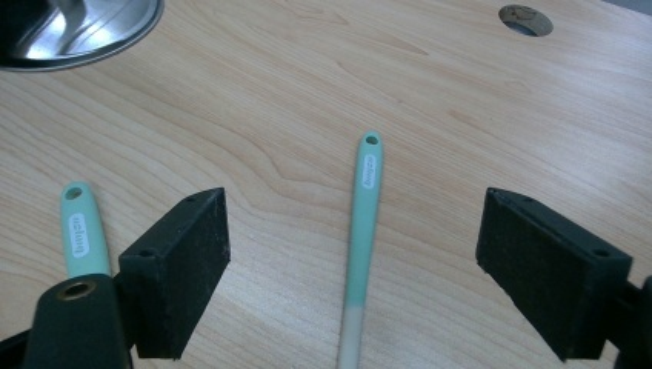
**Question:** How far away from the viewer does the point at (20, 297) sit? Reply in plain English.
**Answer:** 5.9 in or so.

**Question:** Could you estimate how far the point at (279, 79) is from the camera? Reply in plain English.
**Answer:** 9.4 in, roughly.

**Question:** checking depth order, the point at (337, 342) or the point at (294, 123) nearer the camera? Reply in plain English.
**Answer:** The point at (337, 342) is nearer the lens.

**Question:** How far off is the point at (99, 242) from whoever took this picture? Reply in plain English.
**Answer:** 6.3 in.

**Question:** Between the point at (160, 125) and the point at (156, 342), what's closest to the camera? Reply in plain English.
**Answer:** Going with the point at (156, 342).

**Question:** Please compute the straight-line distance between the point at (279, 79) and the point at (99, 242). Reply in plain English.
**Answer:** About 5.9 in.

